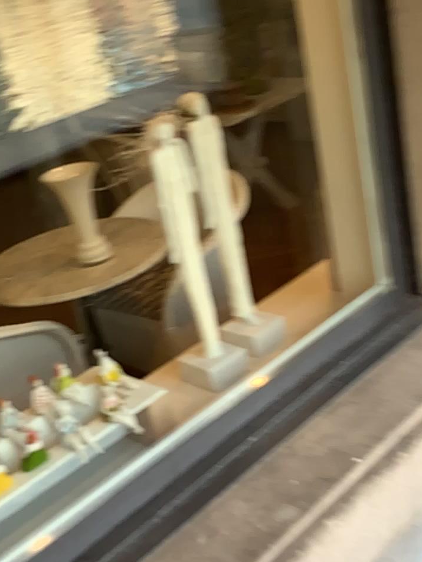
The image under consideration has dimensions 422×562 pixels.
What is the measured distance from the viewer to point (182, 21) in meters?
4.45

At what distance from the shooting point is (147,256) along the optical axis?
10.0 feet

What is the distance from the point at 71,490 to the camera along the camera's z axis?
1.62 metres

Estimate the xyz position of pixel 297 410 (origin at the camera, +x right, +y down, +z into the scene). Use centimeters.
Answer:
(15, 22, 160)

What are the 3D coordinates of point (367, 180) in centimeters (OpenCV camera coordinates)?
(31, -20, 183)

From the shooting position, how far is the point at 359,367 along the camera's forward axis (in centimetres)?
171

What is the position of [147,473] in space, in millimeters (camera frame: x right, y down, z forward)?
(-99, 297, 1454)

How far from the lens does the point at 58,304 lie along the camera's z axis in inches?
116

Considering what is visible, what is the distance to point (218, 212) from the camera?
185 cm

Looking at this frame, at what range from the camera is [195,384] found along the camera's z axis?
187 cm

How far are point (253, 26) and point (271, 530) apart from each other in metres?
3.39

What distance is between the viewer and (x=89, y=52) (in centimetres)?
453

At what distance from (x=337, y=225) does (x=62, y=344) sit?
3.86 ft

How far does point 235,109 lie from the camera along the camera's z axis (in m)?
4.43
